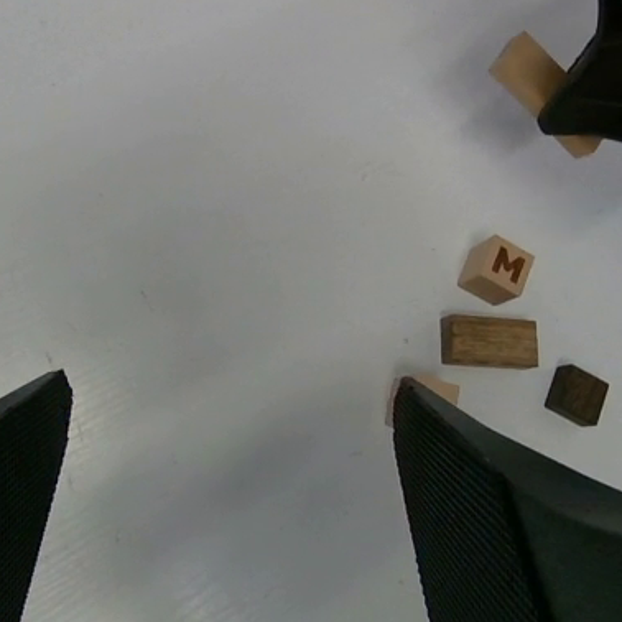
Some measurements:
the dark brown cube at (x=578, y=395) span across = 3.4 centimeters.
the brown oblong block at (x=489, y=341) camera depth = 39.8 centimeters.
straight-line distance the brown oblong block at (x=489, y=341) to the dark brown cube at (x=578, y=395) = 6.8 centimeters.
